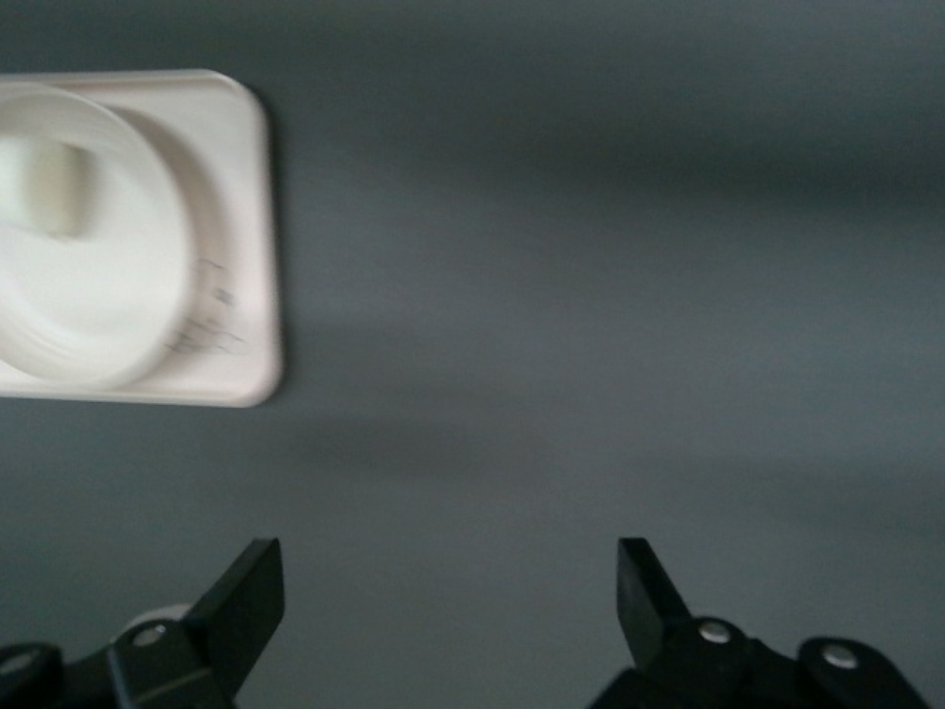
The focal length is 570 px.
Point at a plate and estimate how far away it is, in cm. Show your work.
Position in the image: (93, 299)
Opposite edges: (97, 104), (97, 387)
Span in the image = 387 - 104 = 283 px
Actual span ≈ 19.1 cm
Distance from the camera = focal length * actual span / span in the image = 570 * 19.1 / 283 = 38.5 cm
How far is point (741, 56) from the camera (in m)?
0.331
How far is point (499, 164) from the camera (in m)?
0.360
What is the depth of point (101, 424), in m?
0.435
